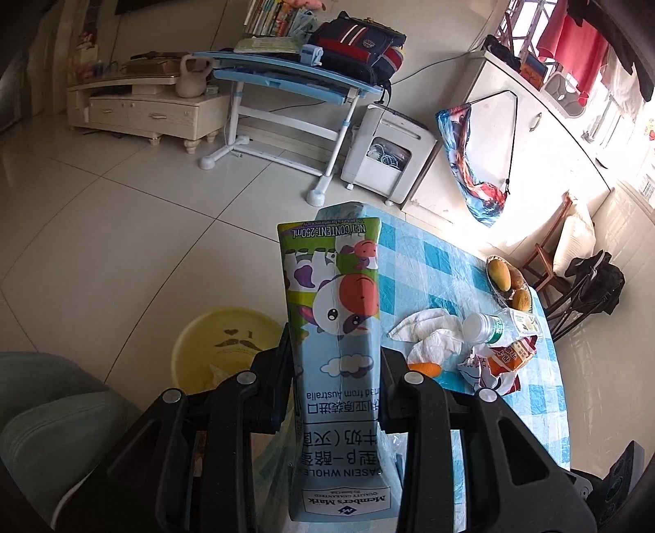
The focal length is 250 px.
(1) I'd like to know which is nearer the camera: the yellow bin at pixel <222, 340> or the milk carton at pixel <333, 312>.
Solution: the milk carton
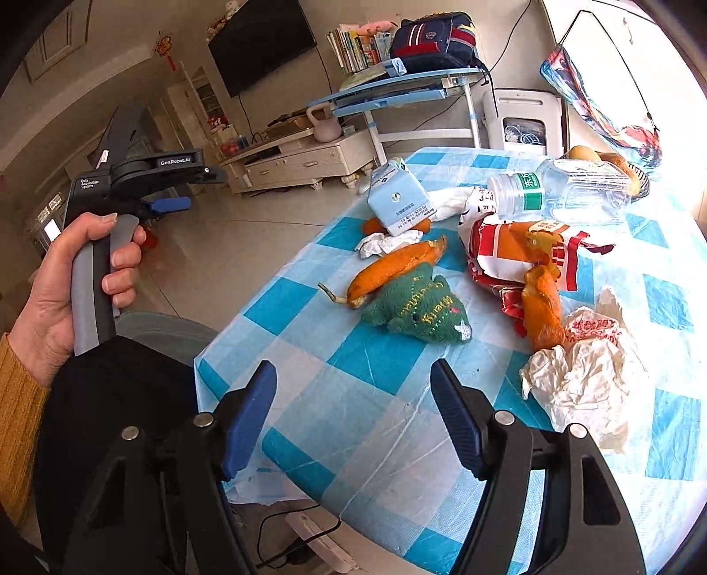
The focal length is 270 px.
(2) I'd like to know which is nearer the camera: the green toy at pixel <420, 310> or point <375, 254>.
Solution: the green toy at pixel <420, 310>
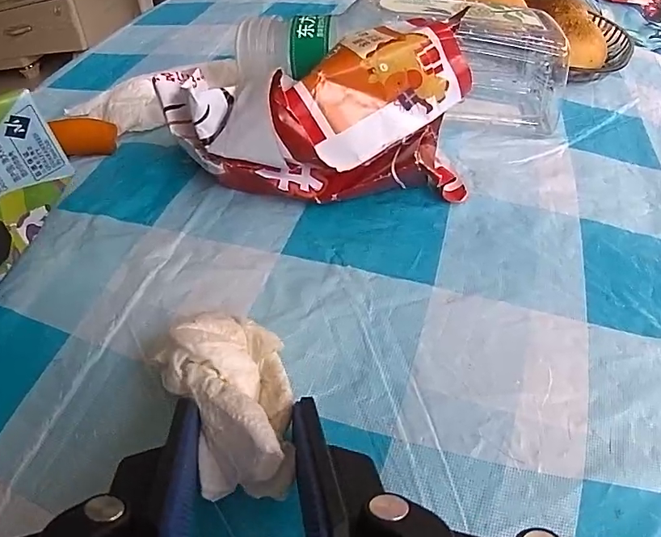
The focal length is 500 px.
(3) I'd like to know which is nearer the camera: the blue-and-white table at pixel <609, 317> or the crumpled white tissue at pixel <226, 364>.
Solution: the crumpled white tissue
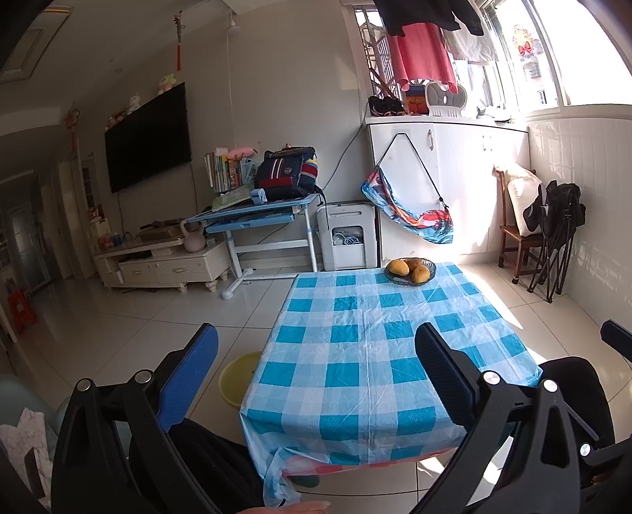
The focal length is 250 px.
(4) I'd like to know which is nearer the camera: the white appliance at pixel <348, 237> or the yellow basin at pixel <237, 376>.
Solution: the yellow basin
